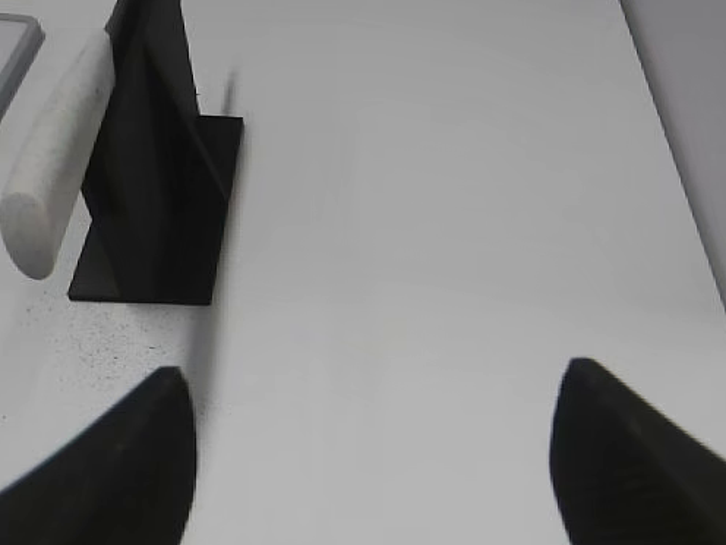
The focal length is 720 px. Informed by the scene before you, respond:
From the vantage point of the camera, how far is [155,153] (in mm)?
391

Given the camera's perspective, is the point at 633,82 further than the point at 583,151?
Yes

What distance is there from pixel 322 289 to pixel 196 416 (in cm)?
10.2

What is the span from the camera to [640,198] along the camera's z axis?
479mm

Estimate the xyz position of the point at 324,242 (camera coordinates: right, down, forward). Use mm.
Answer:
(-24, -19, 444)

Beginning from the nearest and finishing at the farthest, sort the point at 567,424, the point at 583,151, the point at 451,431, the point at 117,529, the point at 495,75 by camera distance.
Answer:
the point at 117,529 → the point at 567,424 → the point at 451,431 → the point at 583,151 → the point at 495,75

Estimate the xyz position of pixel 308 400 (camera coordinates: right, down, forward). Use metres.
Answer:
(-0.029, 0.067, 0.379)

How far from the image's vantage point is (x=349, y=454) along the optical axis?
362 mm

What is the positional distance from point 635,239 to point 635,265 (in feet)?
0.072

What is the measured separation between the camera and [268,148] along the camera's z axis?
492 mm

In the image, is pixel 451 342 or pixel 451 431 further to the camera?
pixel 451 342

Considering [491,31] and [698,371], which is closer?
[698,371]

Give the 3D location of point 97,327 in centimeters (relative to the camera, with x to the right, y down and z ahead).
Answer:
(-14.5, 3.0, 40.1)

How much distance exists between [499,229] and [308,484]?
0.664ft

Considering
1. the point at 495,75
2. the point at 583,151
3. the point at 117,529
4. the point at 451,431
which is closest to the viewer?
the point at 117,529

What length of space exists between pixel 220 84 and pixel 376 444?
299 mm

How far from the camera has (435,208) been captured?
0.465 meters

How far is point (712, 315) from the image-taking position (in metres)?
0.424

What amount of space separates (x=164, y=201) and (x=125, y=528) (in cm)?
34.1

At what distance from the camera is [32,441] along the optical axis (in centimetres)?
35.9

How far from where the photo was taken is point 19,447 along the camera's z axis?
357mm

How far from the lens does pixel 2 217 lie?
258 mm

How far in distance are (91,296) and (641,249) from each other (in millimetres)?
332
